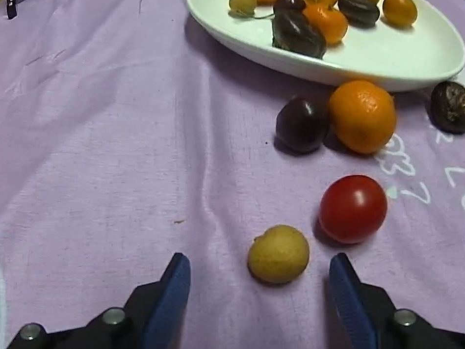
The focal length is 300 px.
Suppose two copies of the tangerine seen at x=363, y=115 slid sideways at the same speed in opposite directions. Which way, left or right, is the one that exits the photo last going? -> Left
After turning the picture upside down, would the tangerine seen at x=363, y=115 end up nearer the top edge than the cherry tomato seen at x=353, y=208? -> No
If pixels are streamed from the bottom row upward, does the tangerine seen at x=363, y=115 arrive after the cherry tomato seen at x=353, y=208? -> Yes
